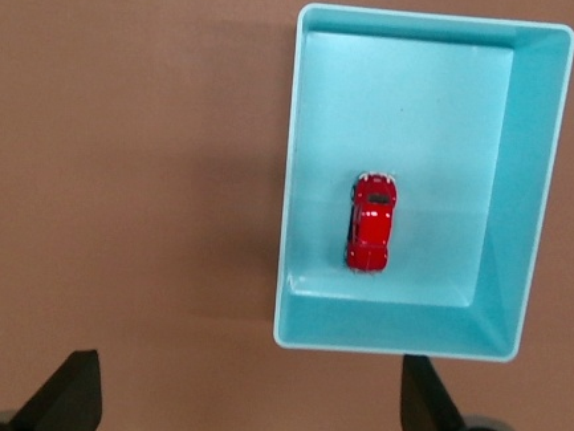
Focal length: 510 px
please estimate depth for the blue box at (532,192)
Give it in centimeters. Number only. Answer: 48.1
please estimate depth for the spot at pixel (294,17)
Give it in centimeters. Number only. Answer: 51.6
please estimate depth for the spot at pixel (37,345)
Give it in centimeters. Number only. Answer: 62.0
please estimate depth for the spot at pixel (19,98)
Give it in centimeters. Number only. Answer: 54.1
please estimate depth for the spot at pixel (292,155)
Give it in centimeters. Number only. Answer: 45.9
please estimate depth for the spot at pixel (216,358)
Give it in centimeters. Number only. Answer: 62.2
